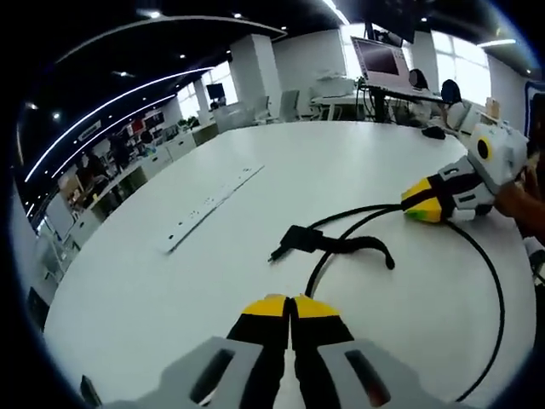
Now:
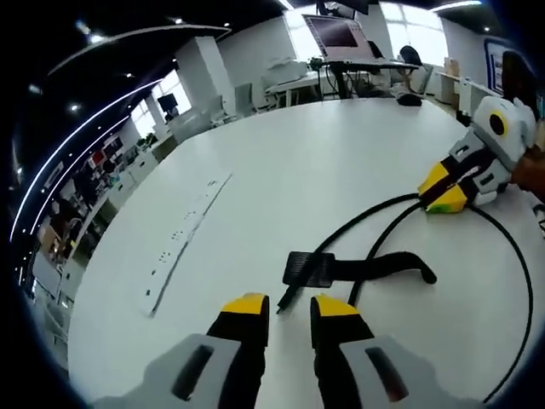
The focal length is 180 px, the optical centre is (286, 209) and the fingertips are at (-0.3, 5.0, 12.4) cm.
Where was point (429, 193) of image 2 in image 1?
[409, 200]
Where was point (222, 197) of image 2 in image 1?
[252, 181]
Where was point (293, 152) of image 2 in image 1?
[318, 158]
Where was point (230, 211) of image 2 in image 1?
[256, 192]
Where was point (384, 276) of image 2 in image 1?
[352, 252]
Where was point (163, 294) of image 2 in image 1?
[184, 239]
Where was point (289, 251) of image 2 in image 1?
[291, 225]
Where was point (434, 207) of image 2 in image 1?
[411, 212]
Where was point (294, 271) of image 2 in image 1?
[290, 237]
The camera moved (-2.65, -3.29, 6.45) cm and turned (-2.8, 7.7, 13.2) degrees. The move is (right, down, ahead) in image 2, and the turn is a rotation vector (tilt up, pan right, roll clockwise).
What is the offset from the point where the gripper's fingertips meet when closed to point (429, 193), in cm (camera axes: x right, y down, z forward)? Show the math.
In image 1: (409, 200)
Lens distortion: too large to triangulate
Estimated depth ≈ 14.9 cm
Right of the camera ≈ 15.5 cm
Down from the camera ≈ -1.7 cm
Offset = (right, down, depth) - fingertips = (15.5, -1.7, 14.9) - (-0.3, 5.0, 12.4) = (15.8, -6.7, 2.5) cm
Is that point where the fingertips would close? no
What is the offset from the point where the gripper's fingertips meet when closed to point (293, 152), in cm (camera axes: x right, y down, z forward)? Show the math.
In image 1: (318, 158)
Lens distortion: small
Corrected for the turn = (318, 158) rotated by (2.8, -7.7, -13.2) degrees = (280, 146)
Parallax in x = 280 - 293 = -13 px
Pixels from centre = 280 - 286 = -6 px
Depth = (focal length * move right - pixels from centre * move ahead) / parallax = (180 * (-2.65) - (-6) * 6.45) / (-13) = (-477 - (-38.7)) / (-13) = -438.3 / (-13) = 33.7 cm
Right of the camera ≈ 1.3 cm
Down from the camera ≈ -11.2 cm
Offset = (right, down, depth) - fingertips = (1.3, -11.2, 33.7) - (-0.3, 5.0, 12.4) = (1.6, -16.2, 21.3) cm
Is that point where the fingertips would close? no
